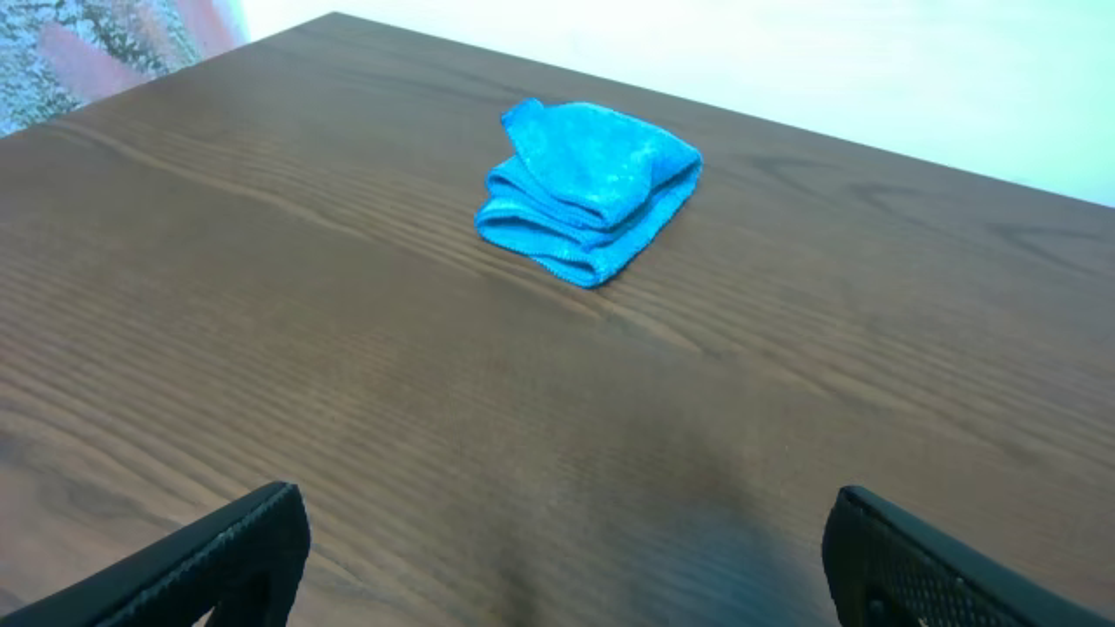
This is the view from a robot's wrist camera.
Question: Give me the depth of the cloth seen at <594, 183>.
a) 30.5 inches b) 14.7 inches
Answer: b

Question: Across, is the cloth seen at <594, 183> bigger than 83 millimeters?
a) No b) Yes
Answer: b

